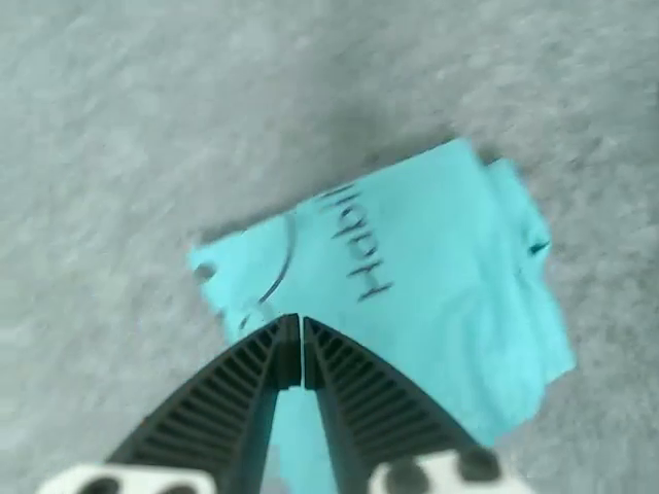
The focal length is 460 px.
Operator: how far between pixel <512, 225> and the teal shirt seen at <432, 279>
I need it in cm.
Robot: 5.2
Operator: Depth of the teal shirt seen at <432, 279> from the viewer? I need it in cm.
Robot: 24.5
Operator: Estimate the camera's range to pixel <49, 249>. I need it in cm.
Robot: 26.2
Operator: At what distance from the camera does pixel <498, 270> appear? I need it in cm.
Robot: 24.5
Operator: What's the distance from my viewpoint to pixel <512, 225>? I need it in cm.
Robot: 24.9
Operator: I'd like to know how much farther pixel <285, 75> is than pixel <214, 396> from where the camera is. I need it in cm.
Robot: 17.4
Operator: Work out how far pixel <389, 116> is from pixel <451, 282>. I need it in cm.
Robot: 10.1
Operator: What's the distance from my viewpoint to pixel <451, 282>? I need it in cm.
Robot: 24.4
